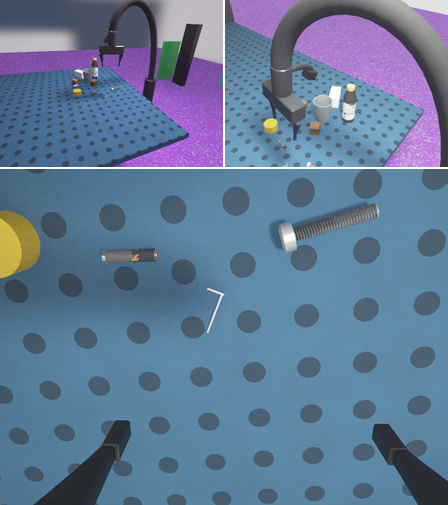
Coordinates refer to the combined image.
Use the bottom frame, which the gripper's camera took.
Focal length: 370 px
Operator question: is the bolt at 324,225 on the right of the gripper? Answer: yes
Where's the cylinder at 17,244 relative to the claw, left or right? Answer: Left!
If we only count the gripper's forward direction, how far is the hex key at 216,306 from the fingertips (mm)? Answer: 189 millimeters ahead.
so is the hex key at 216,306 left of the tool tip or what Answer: yes
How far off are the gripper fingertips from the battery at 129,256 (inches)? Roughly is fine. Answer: approx 8 inches
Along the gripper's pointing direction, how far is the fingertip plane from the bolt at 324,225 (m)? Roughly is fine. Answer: Approximately 0.17 meters.
